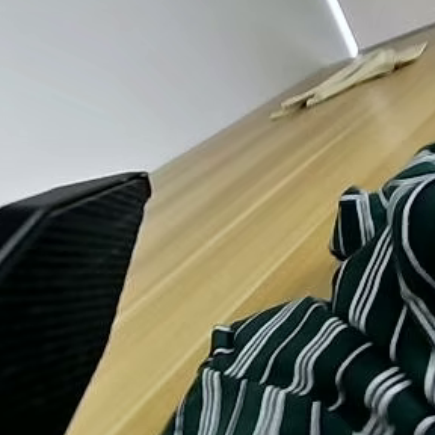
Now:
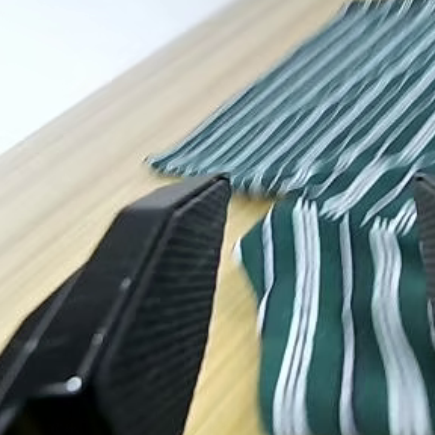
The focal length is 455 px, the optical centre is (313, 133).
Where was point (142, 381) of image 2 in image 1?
on the gripper
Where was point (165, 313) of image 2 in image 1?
on the gripper
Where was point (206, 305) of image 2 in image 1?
on the gripper
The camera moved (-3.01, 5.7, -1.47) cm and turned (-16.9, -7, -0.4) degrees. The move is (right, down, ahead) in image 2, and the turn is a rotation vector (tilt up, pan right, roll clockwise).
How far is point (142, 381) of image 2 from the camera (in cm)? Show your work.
Match in image 1: it moves with the camera, so can't triangulate
Depth ≈ 6.0 cm
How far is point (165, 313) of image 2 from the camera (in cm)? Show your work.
Match in image 1: it moves with the camera, so can't triangulate
Depth ≈ 6.6 cm
